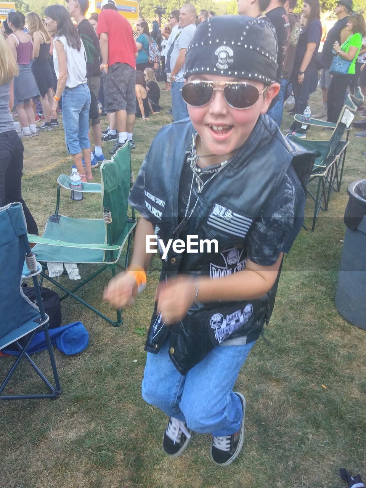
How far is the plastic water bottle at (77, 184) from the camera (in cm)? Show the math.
Endpoints: (75, 167), (77, 201)
Real span ≈ 35.4 cm
Span in the image = √((77 − 75)² + (201 − 167)²) = 34 px
Focal length ≈ 390 px
Distance from the camera = focal length × real span ÷ span in the image = 390 × 35.4 ÷ 34 = 406.1 cm
